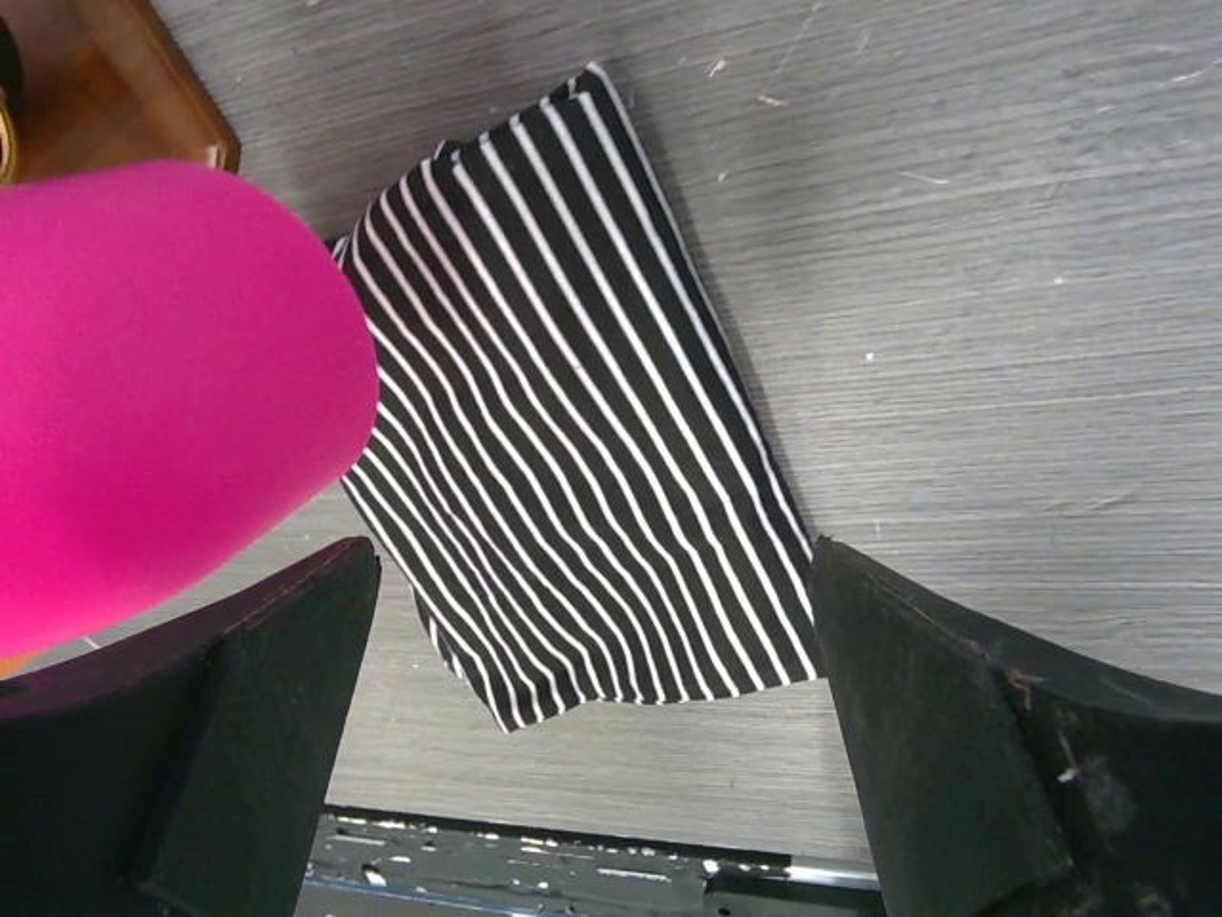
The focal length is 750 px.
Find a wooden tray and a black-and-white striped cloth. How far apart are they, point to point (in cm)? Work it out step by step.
Wooden tray: at (117, 96), depth ≈ 24.6 cm
Black-and-white striped cloth: at (566, 476), depth ≈ 25.5 cm
Gap in the image plane ≈ 19.5 cm
Depth gap = 25.5 − 24.6 = 0.9 cm
Straight-line distance = √(gap in the image plane² + depth gap²) = √(19.5² + 0.9²) = 19.5 cm
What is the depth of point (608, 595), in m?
0.28
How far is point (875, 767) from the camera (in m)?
0.12
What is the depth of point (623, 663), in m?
0.29
